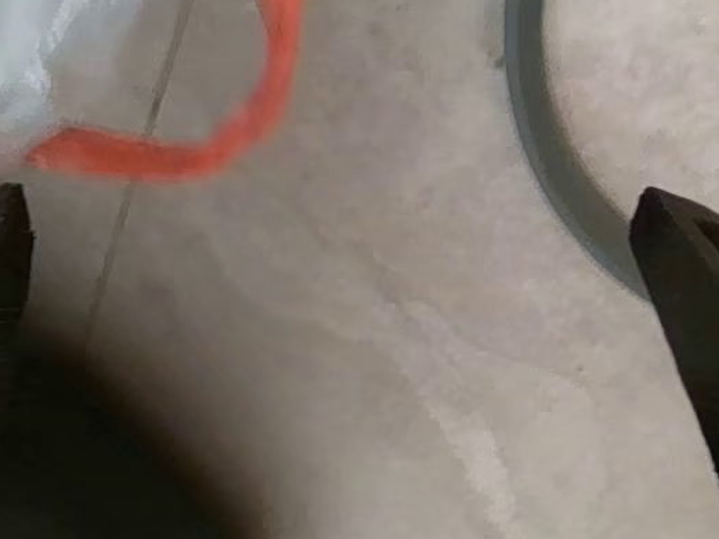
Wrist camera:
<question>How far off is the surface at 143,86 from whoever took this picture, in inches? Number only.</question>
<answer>14.0</answer>
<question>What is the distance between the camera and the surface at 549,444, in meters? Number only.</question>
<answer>0.409</answer>
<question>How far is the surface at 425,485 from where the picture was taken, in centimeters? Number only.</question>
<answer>43.6</answer>
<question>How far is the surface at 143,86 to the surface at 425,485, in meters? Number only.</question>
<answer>0.229</answer>
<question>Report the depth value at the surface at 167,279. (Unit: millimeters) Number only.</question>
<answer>406</answer>
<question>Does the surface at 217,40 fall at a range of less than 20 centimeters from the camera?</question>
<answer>no</answer>
